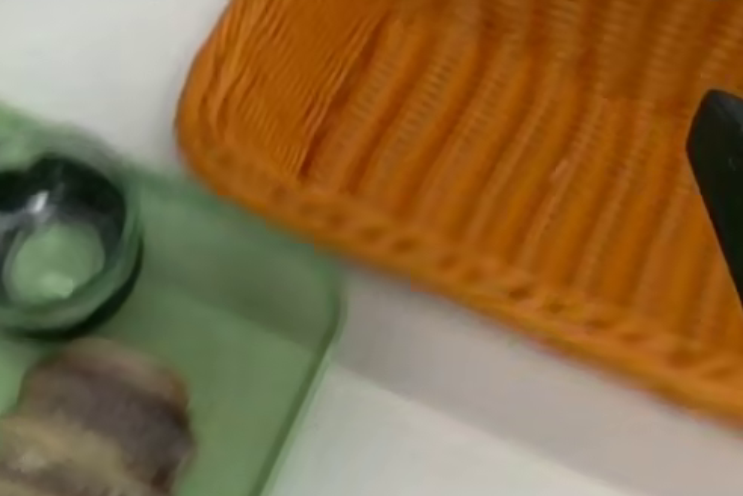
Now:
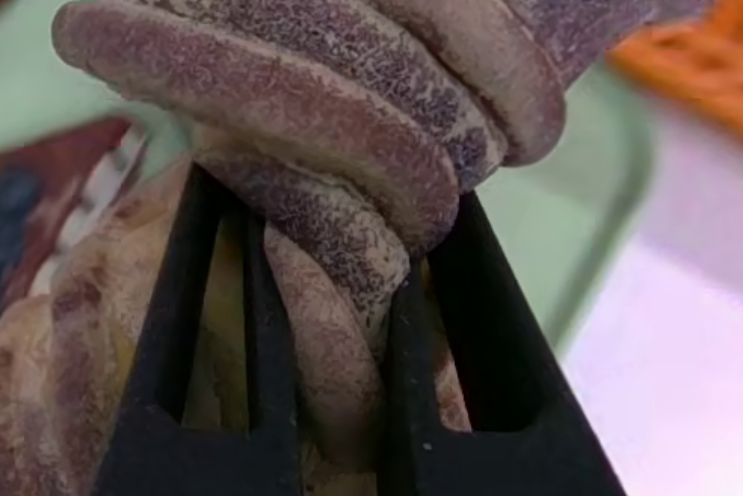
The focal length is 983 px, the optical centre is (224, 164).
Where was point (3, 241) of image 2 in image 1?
out of view
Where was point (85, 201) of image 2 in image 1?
out of view
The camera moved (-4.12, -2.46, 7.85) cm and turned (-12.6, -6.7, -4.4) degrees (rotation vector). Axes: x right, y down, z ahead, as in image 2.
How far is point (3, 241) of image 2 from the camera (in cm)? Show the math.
In image 1: out of view, so can't triangulate
Estimated depth ~ 27.2 cm
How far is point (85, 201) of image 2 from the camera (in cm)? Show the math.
In image 1: out of view, so can't triangulate
Estimated depth ~ 28.1 cm
